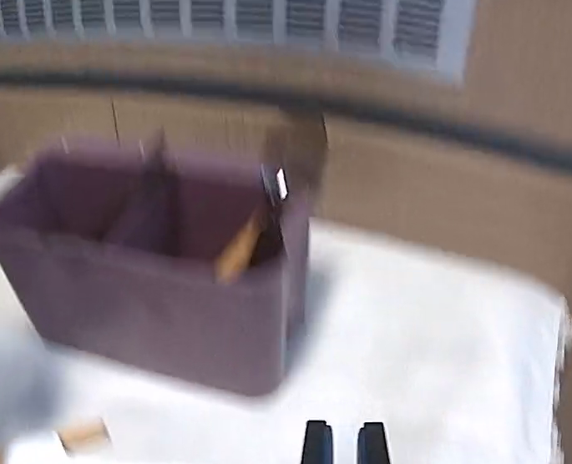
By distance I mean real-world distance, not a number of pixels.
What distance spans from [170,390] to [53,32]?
1.098ft

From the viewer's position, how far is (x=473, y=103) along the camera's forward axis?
12.39 inches

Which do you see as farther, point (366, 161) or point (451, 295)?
point (366, 161)

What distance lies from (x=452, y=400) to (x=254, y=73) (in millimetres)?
260

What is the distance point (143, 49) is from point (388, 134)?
8.11 inches

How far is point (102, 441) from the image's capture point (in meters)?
0.257

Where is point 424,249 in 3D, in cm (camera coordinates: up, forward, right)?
(-1.3, 38.1, 10.5)

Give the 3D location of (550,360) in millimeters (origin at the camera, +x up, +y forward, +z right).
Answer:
(-77, 285, 165)

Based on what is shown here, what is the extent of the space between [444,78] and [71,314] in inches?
10.65

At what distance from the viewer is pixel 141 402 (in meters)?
0.278

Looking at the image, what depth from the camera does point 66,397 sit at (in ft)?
0.917

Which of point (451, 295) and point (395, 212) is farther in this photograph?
point (395, 212)

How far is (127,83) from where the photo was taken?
0.417m

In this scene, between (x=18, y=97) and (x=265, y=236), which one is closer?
(x=265, y=236)

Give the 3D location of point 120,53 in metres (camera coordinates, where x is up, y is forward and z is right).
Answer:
(0.151, 0.398, -0.139)

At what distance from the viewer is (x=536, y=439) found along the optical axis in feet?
0.788

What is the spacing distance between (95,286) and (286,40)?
20.7 centimetres

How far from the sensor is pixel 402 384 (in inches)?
11.01

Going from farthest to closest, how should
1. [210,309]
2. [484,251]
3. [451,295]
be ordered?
[484,251] > [451,295] > [210,309]

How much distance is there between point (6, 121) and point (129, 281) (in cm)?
38.2

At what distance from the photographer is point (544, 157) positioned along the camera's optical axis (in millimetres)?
320

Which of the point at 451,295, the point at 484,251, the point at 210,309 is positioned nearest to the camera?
the point at 210,309

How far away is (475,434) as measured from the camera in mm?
244
